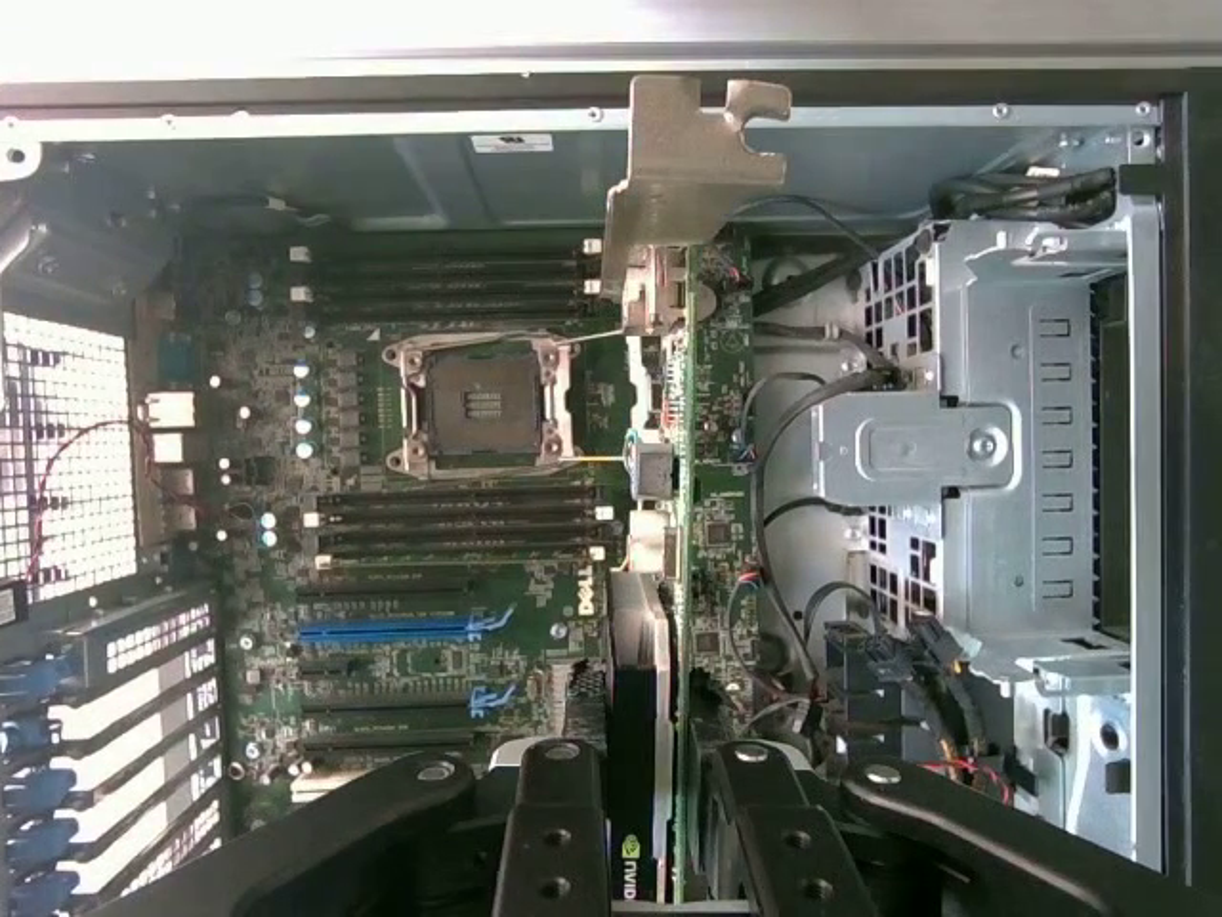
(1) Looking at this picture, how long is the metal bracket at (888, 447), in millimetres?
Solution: approximately 87mm
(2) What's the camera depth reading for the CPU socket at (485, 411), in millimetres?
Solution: approximately 396mm
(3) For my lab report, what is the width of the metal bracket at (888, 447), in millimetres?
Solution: approximately 48mm
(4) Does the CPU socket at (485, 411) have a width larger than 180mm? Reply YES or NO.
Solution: NO
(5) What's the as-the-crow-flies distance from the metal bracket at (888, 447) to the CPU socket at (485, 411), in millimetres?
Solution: approximately 200mm
